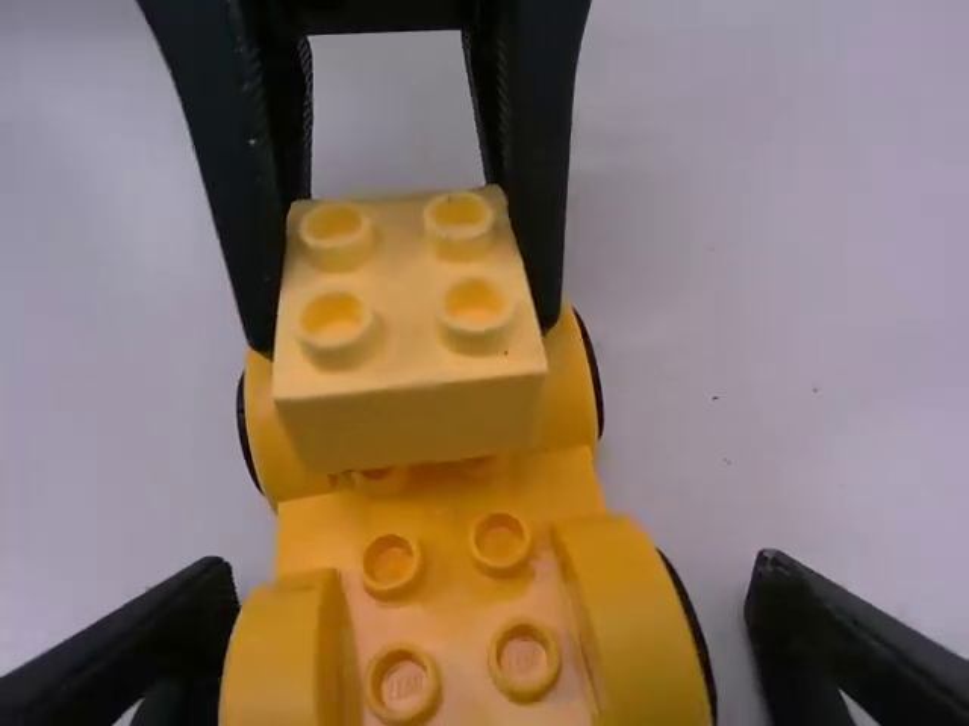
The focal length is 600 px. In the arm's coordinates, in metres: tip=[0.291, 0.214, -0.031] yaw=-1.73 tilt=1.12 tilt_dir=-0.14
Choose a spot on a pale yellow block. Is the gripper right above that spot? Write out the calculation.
Pale yellow block: at (411, 310)
Where the gripper would land: (490, 587)
Offset right in the image ≈ -0.008 m
Offset up in the image ≈ 0.022 m
Image right, in the arm's axes = (cos(yaw), sin(yaw)) = (cos(-1.73), sin(-1.73)) = (-0.159, -0.987)
Image up, in the arm's axes = (-sin(yaw), cos(yaw)) = (0.987, -0.159)
Move = offset right × image right + offset up × image up = -0.008 × (-0.159, -0.987) + 0.022 × (0.987, -0.159) = (0.023, 0.004) m
Goal = tip + move = (0.291, 0.214) + (0.023, 0.004) = (0.314, 0.218) m
Distance to move = √(0.023² + 0.004²) = 0.023 m
Lined up (within 0.02 m)? 0.023 ≥ 0.02, so no
